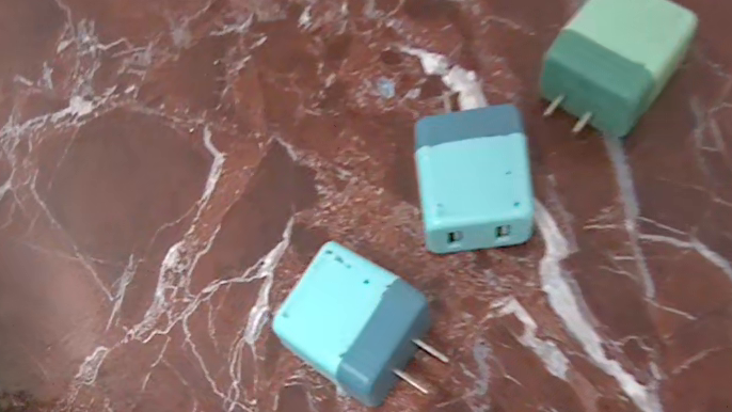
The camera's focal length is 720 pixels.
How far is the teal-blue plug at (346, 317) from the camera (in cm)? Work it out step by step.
Real size ≈ 4.8 cm
Opposite edges: (297, 285), (409, 359)
Size in pixels = √((409 − 297)² + (359 − 285)²) = 134 px
Distance from the camera = focal length × real size ÷ size in pixels = 720 × 4.8 ÷ 134 = 25.8 cm
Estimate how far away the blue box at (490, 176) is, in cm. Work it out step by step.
Real size ≈ 4.1 cm
Opposite edges: (419, 185), (530, 172)
Size in pixels = √((530 − 419)² + (185 − 172)²) = 112 px
Distance from the camera = focal length × real size ÷ size in pixels = 720 × 4.1 ÷ 112 = 26.4 cm
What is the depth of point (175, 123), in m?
0.336
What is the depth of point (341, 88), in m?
0.325
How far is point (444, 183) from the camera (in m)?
0.270
